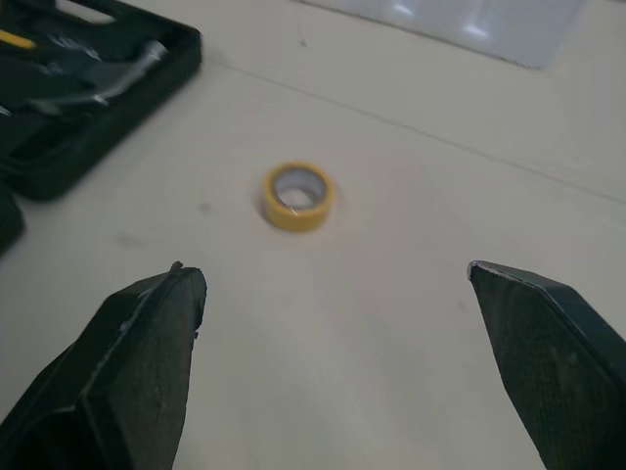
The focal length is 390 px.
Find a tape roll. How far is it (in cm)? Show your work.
Position in the image: (298, 191)
Edges: (264, 196), (334, 196)
Apparent span = 334 - 264 = 70 px
Actual span ~ 4.4 cm
Depth = focal length * actual span / apparent span = 390 * 4.4 / 70 = 24.5 cm
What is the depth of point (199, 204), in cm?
25.1
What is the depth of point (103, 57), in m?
0.296
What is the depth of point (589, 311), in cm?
6.5
